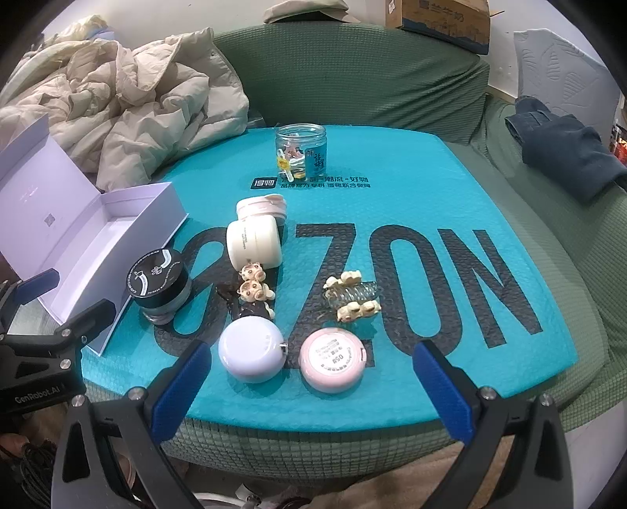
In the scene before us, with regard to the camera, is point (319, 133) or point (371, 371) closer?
point (371, 371)

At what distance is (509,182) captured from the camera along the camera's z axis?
1.444 ft

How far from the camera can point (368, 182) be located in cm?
35.3

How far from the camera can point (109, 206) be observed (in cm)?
31.5

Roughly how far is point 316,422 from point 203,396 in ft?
0.300

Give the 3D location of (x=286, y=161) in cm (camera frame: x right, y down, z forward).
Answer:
(-3.7, -16.2, 33.2)

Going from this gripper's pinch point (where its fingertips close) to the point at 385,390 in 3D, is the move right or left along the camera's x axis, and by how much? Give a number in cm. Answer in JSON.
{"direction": "right", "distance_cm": 5.6}

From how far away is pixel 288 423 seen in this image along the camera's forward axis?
0.150m

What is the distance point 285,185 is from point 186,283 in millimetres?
218

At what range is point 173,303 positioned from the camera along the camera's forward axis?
192 millimetres

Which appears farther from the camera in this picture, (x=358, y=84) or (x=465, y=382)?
(x=358, y=84)

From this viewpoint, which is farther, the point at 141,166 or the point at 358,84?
the point at 358,84

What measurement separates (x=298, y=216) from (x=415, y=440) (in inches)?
10.94

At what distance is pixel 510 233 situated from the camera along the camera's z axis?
0.899ft

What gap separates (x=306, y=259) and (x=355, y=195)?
13.9 centimetres

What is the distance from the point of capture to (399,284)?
23.0 centimetres

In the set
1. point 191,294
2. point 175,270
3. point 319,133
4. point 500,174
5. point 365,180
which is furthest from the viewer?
point 500,174

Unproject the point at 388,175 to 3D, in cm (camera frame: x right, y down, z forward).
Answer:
(12.7, -15.7, 36.5)

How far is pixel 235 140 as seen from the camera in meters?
0.501

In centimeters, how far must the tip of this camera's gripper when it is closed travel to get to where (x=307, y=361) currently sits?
4.3

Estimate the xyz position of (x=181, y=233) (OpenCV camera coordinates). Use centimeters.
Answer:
(-17.4, -5.0, 28.8)

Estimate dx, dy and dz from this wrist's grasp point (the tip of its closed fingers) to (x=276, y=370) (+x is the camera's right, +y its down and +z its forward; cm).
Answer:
(-2.6, 3.4, 2.9)

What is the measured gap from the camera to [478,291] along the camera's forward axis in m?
0.217

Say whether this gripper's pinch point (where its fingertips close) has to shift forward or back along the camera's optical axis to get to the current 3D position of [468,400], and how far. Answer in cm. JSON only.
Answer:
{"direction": "back", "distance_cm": 7.0}

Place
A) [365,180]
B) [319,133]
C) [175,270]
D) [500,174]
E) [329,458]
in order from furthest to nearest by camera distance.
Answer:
1. [500,174]
2. [365,180]
3. [319,133]
4. [175,270]
5. [329,458]

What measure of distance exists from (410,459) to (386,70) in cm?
76.5

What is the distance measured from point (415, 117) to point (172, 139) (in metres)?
0.632
